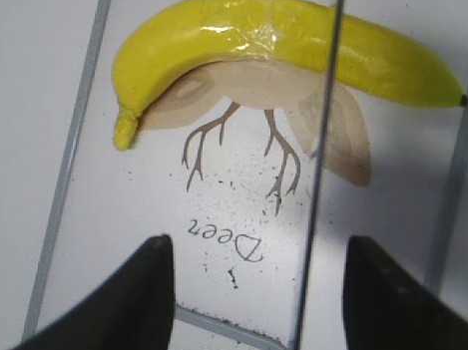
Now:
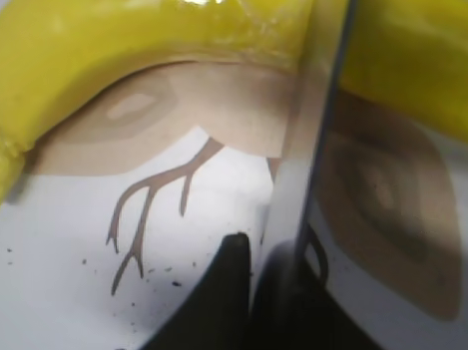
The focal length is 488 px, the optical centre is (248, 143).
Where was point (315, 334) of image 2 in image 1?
on the gripper
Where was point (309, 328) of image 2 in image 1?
on the gripper
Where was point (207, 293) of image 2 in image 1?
on the gripper
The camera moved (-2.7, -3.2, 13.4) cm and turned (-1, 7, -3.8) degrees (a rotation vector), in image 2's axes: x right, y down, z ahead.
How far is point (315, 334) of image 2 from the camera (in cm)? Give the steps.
Match in image 1: it moves with the camera, so can't triangulate
Depth by eye ≈ 7.7 cm
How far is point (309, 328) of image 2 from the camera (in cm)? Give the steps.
Match in image 1: it moves with the camera, so can't triangulate
Depth by eye ≈ 7.9 cm
